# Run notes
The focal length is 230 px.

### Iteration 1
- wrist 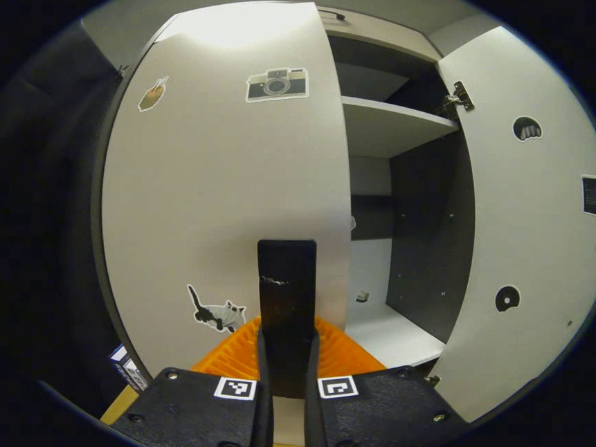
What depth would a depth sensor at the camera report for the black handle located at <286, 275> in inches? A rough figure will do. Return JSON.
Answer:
{"estimate_in": 5}
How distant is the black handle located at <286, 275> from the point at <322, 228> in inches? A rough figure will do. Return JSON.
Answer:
{"estimate_in": 2}
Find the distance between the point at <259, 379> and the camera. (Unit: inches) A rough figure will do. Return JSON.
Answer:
{"estimate_in": 3}

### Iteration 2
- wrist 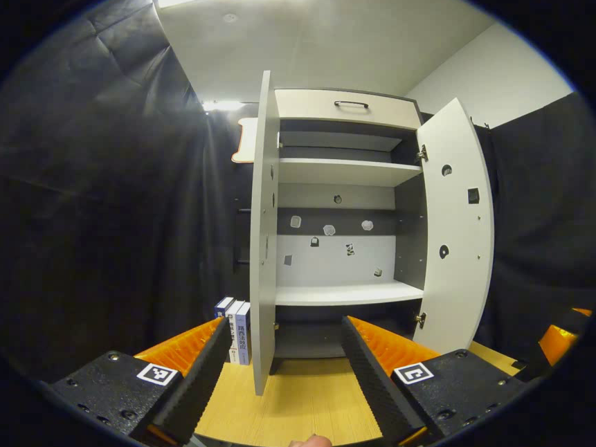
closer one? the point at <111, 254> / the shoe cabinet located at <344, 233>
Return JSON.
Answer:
{"estimate": "point at <111, 254>"}
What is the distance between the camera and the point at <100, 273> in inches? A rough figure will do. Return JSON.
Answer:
{"estimate_in": 15}
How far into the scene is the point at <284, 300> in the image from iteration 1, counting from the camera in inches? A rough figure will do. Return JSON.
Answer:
{"estimate_in": 5}
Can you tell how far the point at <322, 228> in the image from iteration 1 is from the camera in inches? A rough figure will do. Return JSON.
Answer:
{"estimate_in": 6}
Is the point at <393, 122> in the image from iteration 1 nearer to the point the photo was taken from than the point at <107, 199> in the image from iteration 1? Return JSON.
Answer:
{"estimate": false}
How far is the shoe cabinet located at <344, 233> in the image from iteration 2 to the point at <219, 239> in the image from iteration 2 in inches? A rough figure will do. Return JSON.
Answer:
{"estimate_in": 23}
